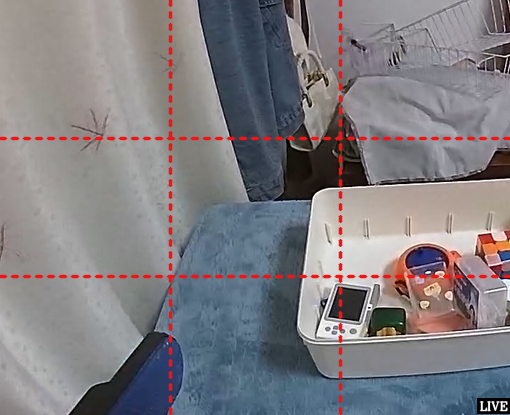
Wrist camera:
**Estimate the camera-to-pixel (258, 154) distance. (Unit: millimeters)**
902 mm

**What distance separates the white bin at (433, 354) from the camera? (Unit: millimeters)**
390 mm

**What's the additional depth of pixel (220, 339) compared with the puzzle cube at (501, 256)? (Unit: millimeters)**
75 mm

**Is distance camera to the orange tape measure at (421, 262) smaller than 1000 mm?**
yes

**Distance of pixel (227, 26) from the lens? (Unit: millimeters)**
783 mm

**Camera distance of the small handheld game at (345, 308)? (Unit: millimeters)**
493 mm

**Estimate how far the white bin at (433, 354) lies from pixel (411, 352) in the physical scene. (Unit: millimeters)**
24 mm

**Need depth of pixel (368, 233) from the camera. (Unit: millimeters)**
603 mm

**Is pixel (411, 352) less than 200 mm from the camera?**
no

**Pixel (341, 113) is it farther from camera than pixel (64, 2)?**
yes

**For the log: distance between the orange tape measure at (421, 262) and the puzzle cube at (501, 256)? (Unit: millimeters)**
98 mm

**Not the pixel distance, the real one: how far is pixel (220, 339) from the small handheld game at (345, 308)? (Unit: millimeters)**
158 mm

